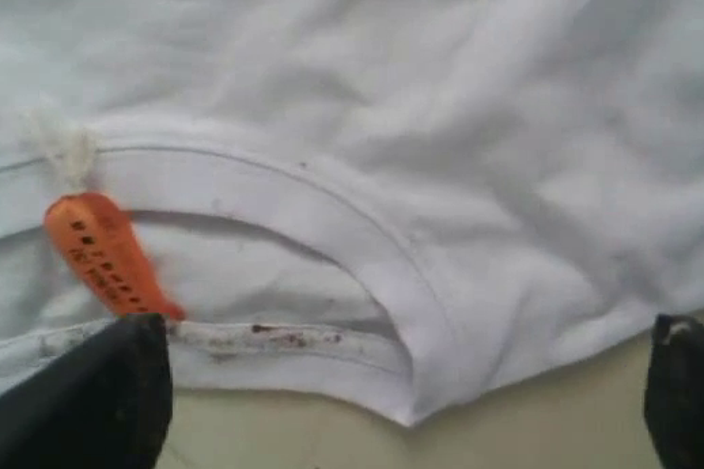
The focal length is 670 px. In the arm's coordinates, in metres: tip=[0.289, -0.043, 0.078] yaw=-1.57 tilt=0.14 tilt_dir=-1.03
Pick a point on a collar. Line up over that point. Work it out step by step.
Collar: pixel (315, 216)
Where the gripper would land: (375, 198)
Error right in the picture ~ -0.019 m
Error up in the picture ~ -0.005 m
Picture right, in the arm's axes = (cos(yaw), sin(yaw)) = (cos(-1.57), sin(-1.57)) = (0.001, -1.000)
Picture up, in the arm's axes = (-sin(yaw), cos(yaw)) = (1.000, 0.001)
Move = error right * picture right + error up * picture up = -0.019 * (0.001, -1.000) + (-0.005) * (1.000, 0.001) = (-0.005, 0.019) m
Goal = tip + move = (0.289, -0.043) + (-0.005, 0.019) = (0.284, -0.024) m
Length of the move = sqrt((-0.005)**2 + 0.019**2) = 0.01965 m
Lined up already (within 0.02 m)? 0.01965 < 0.02, so yes
